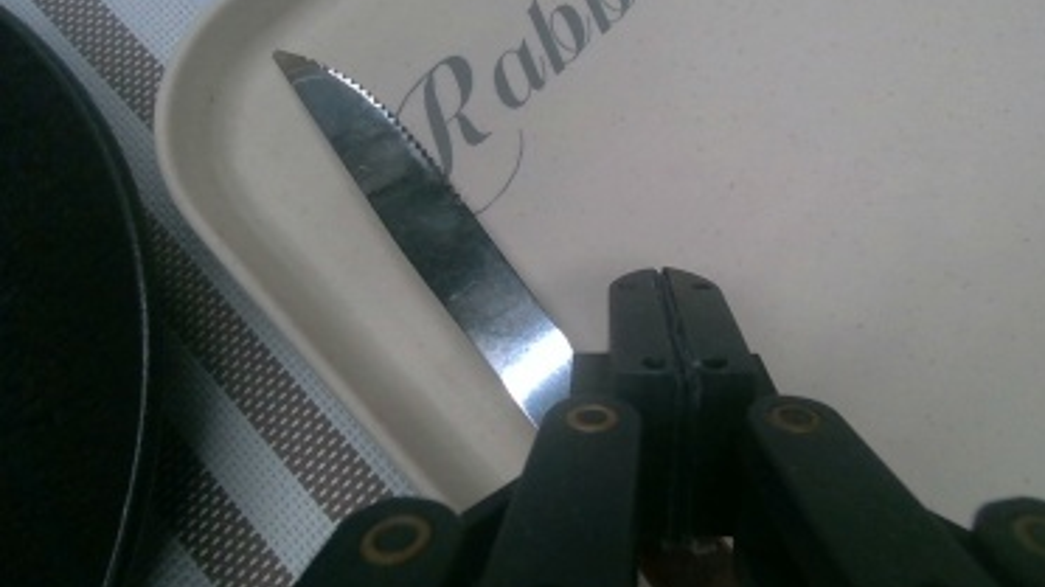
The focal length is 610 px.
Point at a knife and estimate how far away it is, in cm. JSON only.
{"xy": [431, 223], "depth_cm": 12.1}
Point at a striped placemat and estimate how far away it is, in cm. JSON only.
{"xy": [271, 467], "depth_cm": 11.5}
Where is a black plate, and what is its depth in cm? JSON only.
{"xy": [77, 341], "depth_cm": 10.3}
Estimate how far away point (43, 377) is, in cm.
10.5
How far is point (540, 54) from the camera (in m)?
0.130
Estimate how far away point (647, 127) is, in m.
0.125
